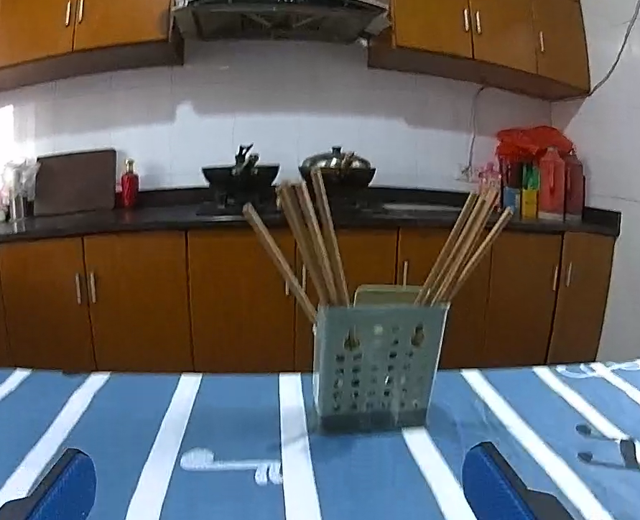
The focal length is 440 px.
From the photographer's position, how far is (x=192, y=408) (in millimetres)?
478

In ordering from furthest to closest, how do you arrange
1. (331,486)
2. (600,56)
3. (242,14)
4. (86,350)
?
(600,56), (242,14), (86,350), (331,486)

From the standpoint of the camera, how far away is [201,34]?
181.0cm

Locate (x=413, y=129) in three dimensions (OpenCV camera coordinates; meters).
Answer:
(0.474, -0.663, 2.145)

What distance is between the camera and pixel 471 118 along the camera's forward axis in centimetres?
219.1

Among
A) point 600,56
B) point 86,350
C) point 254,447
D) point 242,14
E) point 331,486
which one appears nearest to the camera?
point 331,486

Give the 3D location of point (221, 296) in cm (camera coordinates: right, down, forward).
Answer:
(-34.5, 12.5, 153.3)

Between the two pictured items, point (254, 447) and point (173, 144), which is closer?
point (254, 447)

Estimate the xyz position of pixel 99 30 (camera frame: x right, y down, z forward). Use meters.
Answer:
(-0.847, -0.964, 1.461)

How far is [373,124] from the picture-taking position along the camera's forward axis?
2.105m

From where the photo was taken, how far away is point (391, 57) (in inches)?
73.14

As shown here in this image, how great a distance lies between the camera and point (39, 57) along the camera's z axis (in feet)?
4.688

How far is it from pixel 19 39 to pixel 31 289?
108.6cm

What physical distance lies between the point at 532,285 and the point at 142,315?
1578 mm

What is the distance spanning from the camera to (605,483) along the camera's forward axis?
1.104ft

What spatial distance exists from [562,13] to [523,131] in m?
0.723

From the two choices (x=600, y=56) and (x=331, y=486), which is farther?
(x=600, y=56)

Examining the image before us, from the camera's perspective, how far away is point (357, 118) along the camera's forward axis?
2087mm

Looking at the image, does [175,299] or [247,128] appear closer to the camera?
[175,299]

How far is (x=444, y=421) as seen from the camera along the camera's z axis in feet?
1.557

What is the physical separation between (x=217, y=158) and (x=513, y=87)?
1.593 m

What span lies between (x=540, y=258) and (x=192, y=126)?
1655 mm

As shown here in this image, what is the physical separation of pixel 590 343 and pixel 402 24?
1.713m
